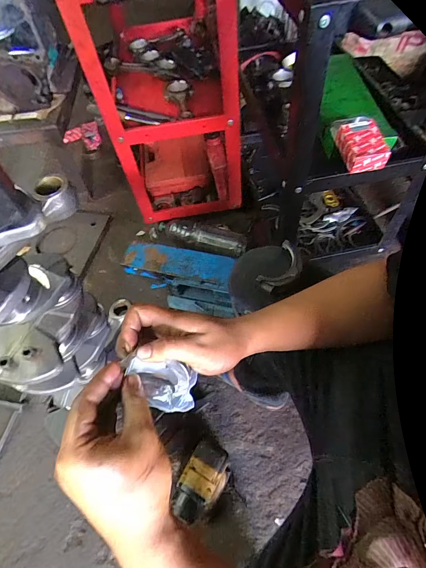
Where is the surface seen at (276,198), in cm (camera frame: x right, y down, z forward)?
(22.3, -30.3, 115.6)

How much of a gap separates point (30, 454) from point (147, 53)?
1.253 m

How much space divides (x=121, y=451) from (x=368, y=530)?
0.900ft

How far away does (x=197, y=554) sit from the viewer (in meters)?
0.245

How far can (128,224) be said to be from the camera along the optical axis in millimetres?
1255

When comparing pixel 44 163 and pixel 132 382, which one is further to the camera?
pixel 44 163

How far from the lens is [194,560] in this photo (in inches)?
9.47

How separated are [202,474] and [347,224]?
843 millimetres

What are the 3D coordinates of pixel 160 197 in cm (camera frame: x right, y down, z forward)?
(-19.1, -31.6, 119.6)

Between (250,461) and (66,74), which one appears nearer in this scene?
(250,461)

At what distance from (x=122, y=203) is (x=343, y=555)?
4.039 ft

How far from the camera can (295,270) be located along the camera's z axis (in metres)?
0.429

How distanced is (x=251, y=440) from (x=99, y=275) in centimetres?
69.1

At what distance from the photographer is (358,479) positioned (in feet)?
1.207

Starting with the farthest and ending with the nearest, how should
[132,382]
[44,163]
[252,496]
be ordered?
[44,163] > [252,496] > [132,382]

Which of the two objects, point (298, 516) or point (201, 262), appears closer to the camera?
point (298, 516)

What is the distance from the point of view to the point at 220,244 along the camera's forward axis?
3.456 feet

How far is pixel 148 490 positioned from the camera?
24.5cm

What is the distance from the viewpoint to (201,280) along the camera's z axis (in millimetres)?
998

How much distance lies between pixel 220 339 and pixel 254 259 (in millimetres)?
217

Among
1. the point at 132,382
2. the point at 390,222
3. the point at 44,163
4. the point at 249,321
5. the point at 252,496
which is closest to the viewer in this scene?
the point at 132,382

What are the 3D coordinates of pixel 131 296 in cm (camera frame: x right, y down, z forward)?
(-27.8, 4.3, 110.9)

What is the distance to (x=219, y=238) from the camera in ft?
3.479
